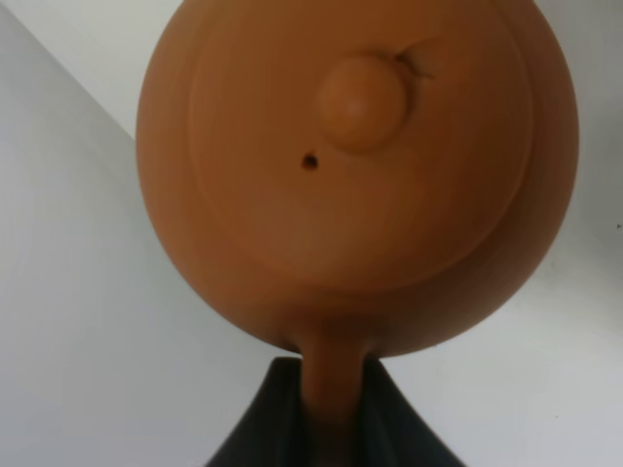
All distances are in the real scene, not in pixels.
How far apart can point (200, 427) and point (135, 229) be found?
0.164m

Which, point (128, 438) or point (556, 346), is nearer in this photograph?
point (556, 346)

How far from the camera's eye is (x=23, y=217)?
474 millimetres

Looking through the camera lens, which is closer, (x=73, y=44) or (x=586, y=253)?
(x=586, y=253)

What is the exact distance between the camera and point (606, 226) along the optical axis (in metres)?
0.207

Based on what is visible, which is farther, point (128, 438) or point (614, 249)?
point (128, 438)

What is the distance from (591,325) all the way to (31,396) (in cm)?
37.1

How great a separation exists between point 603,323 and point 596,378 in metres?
0.036

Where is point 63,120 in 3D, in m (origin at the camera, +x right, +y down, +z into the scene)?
(-0.210, -0.094, 0.514)

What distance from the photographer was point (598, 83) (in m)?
0.178

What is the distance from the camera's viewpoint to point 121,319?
457 mm

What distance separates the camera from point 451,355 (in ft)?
1.123

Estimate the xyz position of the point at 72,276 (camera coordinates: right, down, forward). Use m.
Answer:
(-0.181, 0.036, 0.459)

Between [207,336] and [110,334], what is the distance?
0.073 m

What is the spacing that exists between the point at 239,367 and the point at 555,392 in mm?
257

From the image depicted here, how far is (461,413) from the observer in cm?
37.2

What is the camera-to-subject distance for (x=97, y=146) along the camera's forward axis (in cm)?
50.9

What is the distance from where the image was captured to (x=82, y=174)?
49.5 centimetres

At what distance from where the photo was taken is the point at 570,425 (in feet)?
0.955

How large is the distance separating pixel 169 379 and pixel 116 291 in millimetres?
80

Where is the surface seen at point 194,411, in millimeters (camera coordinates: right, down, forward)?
(-87, 138, 453)
